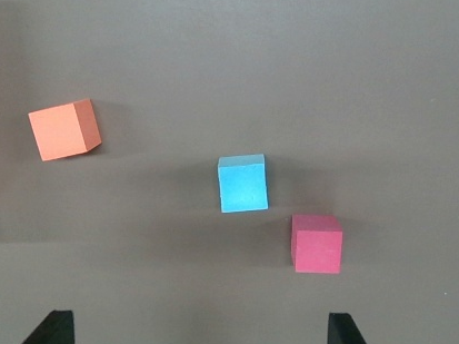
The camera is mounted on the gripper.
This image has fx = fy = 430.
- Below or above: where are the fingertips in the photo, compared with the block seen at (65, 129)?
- In the photo, the fingertips are below the block seen at (65, 129).
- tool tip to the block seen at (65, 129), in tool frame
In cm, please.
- Should be 19.2 cm to the left, 6.7 cm up and 36.8 cm forward.
